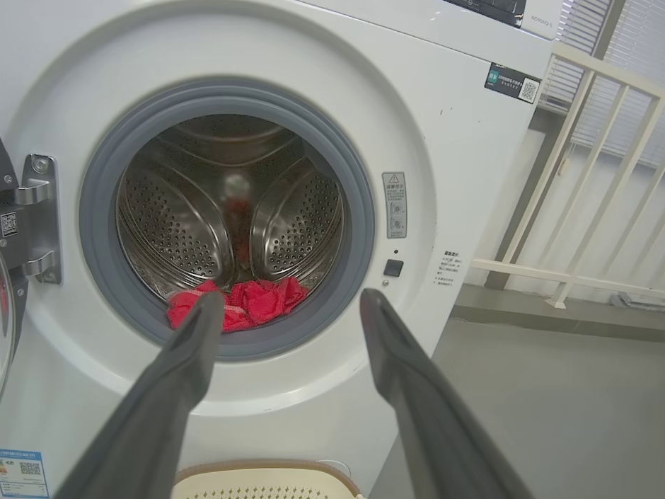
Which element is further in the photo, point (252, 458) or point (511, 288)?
point (511, 288)

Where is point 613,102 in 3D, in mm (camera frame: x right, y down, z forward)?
(926, -485, 1199)

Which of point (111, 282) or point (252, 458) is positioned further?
point (252, 458)

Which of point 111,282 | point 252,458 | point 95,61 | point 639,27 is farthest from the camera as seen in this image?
point 639,27

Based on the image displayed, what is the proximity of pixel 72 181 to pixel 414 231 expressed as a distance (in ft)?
1.257

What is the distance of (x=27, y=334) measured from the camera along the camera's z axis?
0.345 metres

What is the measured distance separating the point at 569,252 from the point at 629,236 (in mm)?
234

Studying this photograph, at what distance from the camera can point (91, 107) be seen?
0.291 meters

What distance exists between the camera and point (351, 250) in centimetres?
42.4

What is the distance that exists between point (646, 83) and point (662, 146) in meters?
0.272

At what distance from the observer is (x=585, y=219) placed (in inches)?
55.05

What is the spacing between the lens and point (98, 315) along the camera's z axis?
371 mm

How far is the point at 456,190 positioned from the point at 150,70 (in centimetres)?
34.3

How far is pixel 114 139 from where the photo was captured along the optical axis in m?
0.306

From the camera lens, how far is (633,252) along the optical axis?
1.487m

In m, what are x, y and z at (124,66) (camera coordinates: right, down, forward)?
(-0.189, -0.168, 0.285)

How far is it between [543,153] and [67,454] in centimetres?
155.0

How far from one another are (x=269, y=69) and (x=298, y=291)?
1.007ft

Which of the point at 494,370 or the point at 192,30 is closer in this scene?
the point at 192,30

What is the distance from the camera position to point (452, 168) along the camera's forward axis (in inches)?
15.54

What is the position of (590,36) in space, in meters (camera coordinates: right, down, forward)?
(0.778, -0.643, 1.075)

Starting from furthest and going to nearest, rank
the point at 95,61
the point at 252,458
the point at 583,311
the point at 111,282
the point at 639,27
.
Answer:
the point at 583,311 > the point at 639,27 > the point at 252,458 > the point at 111,282 > the point at 95,61

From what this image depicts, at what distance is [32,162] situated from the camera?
290 millimetres
